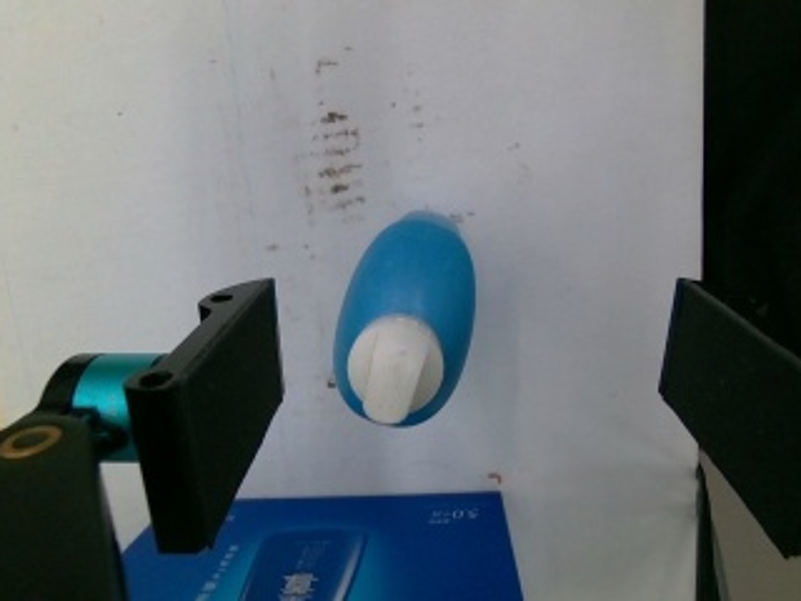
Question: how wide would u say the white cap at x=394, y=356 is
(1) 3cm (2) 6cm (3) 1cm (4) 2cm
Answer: 1

